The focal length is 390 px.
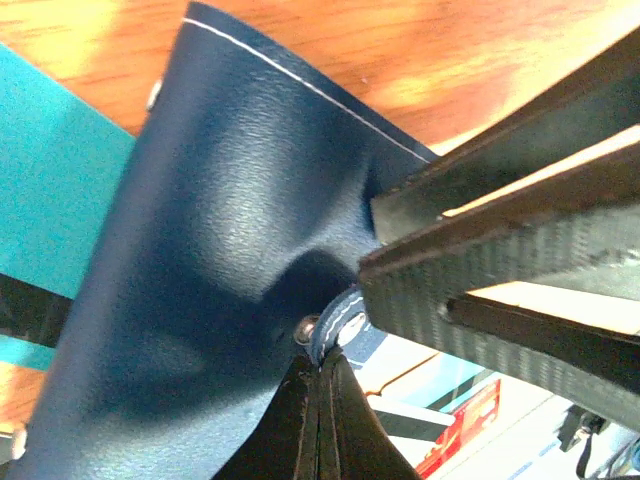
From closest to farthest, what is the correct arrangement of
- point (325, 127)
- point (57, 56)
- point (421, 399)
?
point (57, 56)
point (325, 127)
point (421, 399)

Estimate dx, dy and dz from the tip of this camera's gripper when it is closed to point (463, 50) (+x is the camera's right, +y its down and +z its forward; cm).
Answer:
(3.8, -8.3, 0.7)

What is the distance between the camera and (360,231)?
0.10m

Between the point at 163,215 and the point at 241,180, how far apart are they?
1.7 cm

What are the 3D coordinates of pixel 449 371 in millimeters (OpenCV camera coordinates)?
(63, 64, 186)

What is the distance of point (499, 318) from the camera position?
2.72 inches

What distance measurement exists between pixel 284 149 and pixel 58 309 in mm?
58

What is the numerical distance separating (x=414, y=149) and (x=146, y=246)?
0.07 meters

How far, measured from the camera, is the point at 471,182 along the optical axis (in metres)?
0.08

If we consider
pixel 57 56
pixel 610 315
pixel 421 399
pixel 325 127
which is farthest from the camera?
pixel 610 315

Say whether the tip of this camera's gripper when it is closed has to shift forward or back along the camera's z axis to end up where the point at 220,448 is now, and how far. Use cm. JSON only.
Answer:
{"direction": "forward", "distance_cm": 2.0}

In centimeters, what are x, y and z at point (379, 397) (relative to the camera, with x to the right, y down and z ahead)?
(2.6, 6.8, 16.4)

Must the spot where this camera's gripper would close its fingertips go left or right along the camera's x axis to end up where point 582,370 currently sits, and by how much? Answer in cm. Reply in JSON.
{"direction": "right", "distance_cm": 4.2}

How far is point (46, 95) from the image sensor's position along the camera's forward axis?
0.06 metres

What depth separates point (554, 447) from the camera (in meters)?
0.37

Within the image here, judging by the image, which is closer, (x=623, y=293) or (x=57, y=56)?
(x=57, y=56)

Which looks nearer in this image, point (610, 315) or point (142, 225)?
point (142, 225)

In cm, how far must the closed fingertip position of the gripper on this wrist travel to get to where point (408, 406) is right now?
10.6

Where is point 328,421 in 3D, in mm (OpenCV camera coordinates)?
(2, 31, 66)

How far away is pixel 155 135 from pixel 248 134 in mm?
17

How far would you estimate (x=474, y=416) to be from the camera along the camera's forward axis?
0.23 meters

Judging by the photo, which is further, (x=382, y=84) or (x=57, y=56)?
(x=382, y=84)

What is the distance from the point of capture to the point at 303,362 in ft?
0.29

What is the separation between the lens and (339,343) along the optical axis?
0.09 meters

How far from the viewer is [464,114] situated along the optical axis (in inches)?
4.45
